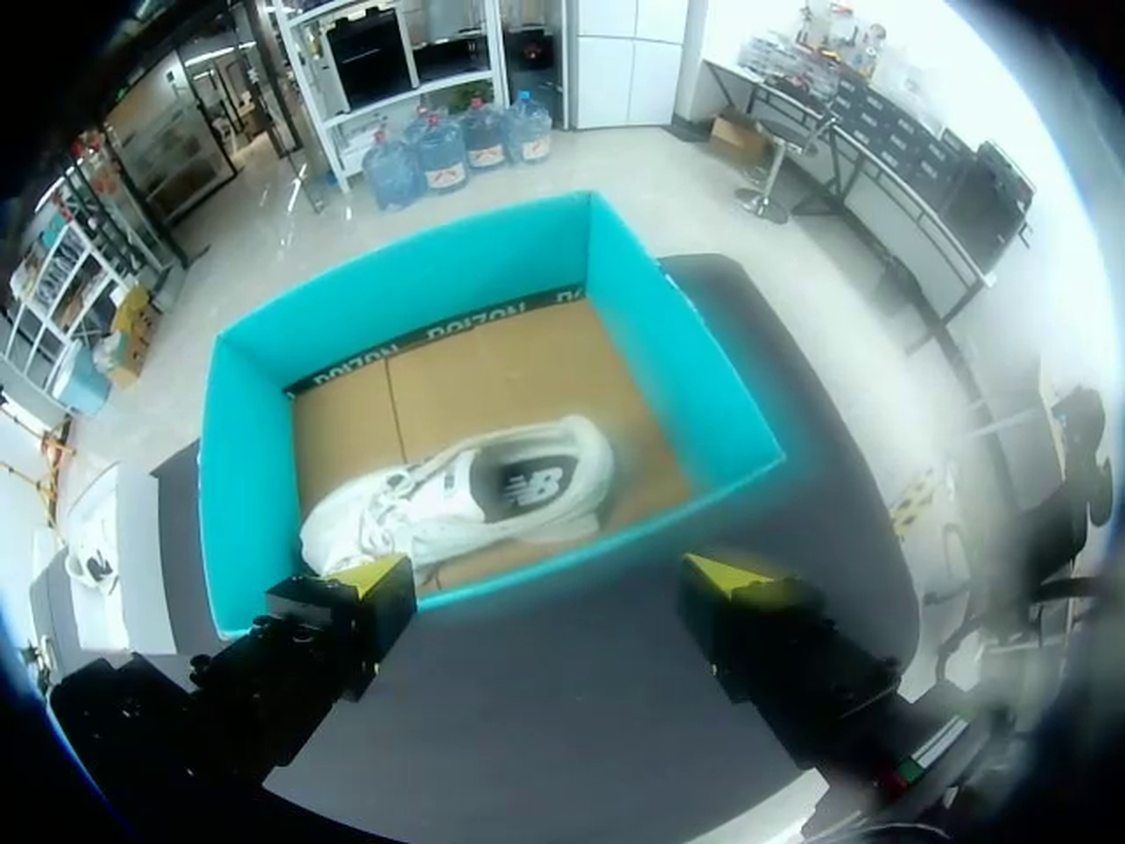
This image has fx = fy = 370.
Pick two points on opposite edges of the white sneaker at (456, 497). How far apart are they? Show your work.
Actual size ≈ 7.3 cm
Edge pixels: (442, 452), (473, 551)
Apparent size = √((473 − 442)² + (551 − 452)²) = 104 px
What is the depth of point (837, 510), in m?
0.327
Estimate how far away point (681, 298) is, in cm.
24.5
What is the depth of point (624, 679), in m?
0.278
